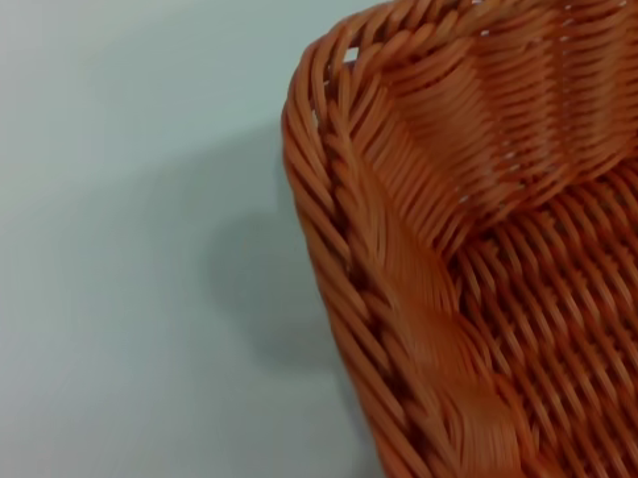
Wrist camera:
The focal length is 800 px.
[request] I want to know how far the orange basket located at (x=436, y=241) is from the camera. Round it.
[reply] 25 cm
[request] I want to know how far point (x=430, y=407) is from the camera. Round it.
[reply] 16 cm
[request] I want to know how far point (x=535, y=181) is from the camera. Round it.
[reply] 25 cm
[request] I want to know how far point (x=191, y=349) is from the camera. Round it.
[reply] 26 cm
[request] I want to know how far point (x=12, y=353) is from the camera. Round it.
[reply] 27 cm
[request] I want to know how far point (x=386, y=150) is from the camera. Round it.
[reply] 21 cm
